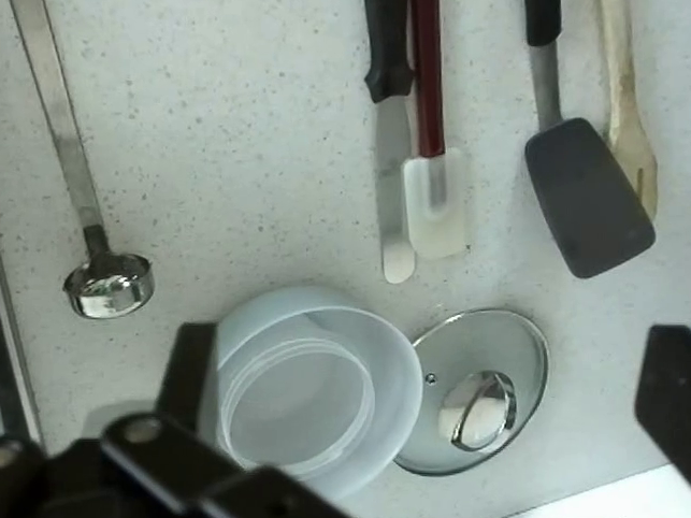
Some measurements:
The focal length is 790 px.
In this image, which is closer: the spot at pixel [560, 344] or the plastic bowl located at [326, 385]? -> the plastic bowl located at [326, 385]
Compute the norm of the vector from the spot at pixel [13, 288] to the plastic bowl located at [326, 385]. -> 22.8 cm
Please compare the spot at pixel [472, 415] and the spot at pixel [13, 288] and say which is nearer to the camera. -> the spot at pixel [13, 288]
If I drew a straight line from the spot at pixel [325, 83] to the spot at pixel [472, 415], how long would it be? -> 33.0 cm
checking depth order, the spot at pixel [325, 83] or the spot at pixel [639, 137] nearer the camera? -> the spot at pixel [325, 83]
